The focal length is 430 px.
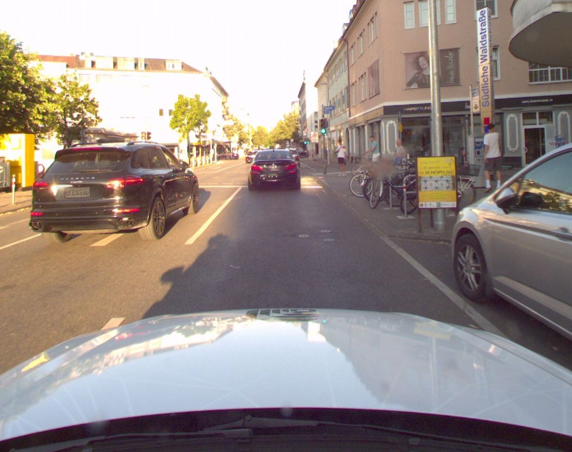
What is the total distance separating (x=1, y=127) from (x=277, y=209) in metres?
14.9

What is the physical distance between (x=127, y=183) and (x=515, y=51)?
985cm

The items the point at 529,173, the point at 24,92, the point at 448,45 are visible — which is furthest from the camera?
the point at 448,45

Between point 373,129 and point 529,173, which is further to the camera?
point 373,129

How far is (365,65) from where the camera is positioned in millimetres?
29979

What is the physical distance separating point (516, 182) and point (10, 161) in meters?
19.8

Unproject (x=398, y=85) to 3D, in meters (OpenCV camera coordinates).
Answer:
(6.71, -8.21, 24.91)

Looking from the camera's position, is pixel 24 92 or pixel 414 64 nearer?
pixel 24 92

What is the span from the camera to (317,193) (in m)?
13.8

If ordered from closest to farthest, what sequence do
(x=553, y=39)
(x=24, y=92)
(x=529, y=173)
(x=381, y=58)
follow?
(x=529, y=173) → (x=553, y=39) → (x=24, y=92) → (x=381, y=58)

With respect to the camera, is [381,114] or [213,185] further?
[381,114]

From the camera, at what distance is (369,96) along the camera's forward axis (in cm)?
2943

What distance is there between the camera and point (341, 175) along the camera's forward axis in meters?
21.9

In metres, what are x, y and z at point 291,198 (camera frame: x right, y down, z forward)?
(0.14, -0.86, 12.99)

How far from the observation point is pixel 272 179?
1459 cm

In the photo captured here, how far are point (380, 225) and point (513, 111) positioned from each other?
19.3 metres

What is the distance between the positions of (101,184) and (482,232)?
506 centimetres

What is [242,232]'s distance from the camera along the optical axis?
7.95 metres

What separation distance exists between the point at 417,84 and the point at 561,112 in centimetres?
743

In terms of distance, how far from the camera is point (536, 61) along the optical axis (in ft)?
39.2

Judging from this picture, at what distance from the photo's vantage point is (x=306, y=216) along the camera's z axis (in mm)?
9509

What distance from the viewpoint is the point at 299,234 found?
7.82 metres

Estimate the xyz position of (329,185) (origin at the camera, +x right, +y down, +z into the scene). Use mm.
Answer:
(1621, -1568, 16503)
